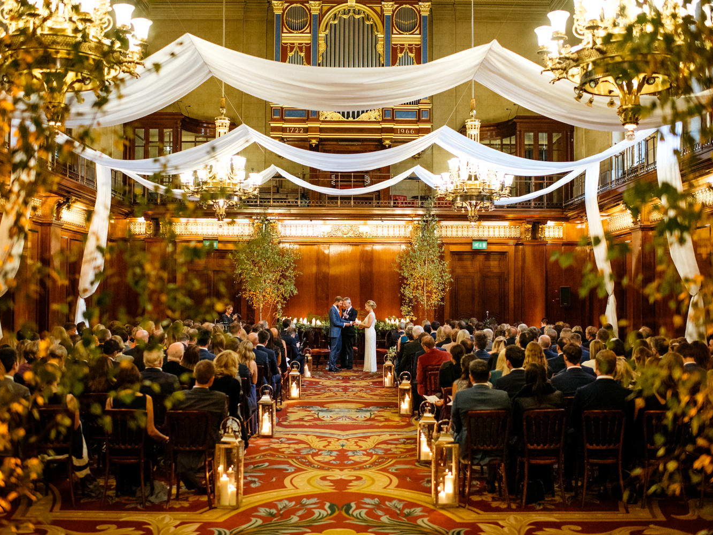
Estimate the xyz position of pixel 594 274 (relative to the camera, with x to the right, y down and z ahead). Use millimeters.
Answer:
(668, 20, 1782)

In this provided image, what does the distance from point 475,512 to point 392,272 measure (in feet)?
40.8

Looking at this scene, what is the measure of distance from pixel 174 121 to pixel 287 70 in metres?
11.6

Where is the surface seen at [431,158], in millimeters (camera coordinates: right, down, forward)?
(2173, -3172, 18324)

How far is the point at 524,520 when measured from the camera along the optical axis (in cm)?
492

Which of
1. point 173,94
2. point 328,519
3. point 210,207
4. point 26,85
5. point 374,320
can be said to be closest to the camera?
point 26,85

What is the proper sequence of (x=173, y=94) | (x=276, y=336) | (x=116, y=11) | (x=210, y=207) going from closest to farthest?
(x=116, y=11) → (x=173, y=94) → (x=276, y=336) → (x=210, y=207)

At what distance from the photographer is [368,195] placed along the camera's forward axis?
17.8m

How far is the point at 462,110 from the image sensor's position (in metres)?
18.3

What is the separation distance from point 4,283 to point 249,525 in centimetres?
357

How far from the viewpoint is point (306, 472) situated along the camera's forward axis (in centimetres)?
613

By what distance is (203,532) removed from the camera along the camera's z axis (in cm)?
458

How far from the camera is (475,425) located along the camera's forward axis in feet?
17.1

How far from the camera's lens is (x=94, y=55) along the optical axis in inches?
148

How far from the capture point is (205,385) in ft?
17.2

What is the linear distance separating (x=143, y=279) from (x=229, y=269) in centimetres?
1585

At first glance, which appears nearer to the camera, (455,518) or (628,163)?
(455,518)

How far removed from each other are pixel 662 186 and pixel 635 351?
14.4ft

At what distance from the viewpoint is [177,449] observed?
201 inches

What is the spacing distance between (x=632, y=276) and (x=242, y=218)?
31.7ft

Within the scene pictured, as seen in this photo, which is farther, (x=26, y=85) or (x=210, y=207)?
(x=210, y=207)

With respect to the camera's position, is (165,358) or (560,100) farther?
(165,358)

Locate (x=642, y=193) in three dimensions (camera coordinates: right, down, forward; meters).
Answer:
(0.74, -0.19, 1.64)
